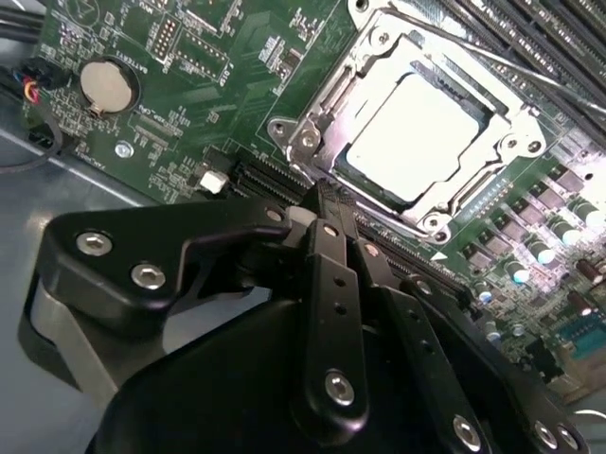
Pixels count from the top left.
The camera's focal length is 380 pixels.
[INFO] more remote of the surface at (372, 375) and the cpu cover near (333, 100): The cpu cover near (333, 100).
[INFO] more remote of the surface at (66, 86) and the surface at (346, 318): The surface at (66, 86).
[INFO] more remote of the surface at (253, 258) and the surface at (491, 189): The surface at (491, 189).
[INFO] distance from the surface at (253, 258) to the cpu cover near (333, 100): 75 millimeters.
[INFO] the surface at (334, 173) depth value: 163 millimeters.
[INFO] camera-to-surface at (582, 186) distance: 166 millimeters.
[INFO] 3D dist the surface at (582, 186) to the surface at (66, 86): 227 millimeters.
